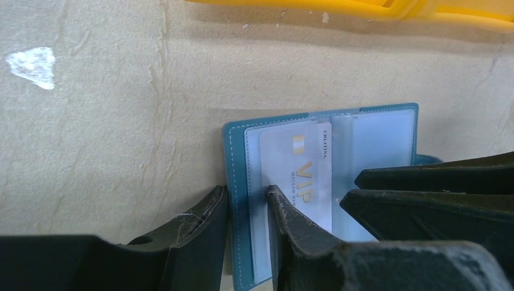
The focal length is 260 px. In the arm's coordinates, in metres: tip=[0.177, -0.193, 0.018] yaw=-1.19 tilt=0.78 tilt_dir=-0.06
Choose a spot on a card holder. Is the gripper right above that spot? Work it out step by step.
Card holder: pixel (305, 151)
Spot straight below the gripper: (246, 191)
Gap right in the picture ≈ 0.040 m
Gap up in the picture ≈ 0.021 m
Picture right, in the arm's axes = (cos(yaw), sin(yaw)) = (cos(-1.19), sin(-1.19)) = (0.372, -0.928)
Picture up, in the arm's axes = (-sin(yaw), cos(yaw)) = (0.928, 0.372)
Move = gap right × picture right + gap up × picture up = 0.040 × (0.372, -0.928) + 0.021 × (0.928, 0.372) = (0.034, -0.029) m
Target = tip + move = (0.177, -0.193) + (0.034, -0.029) = (0.211, -0.222) m
Distance to move = √(0.034² + (-0.029)²) = 0.045 m
Lined up (within 0.02 m)? 0.045 ≥ 0.02, so no
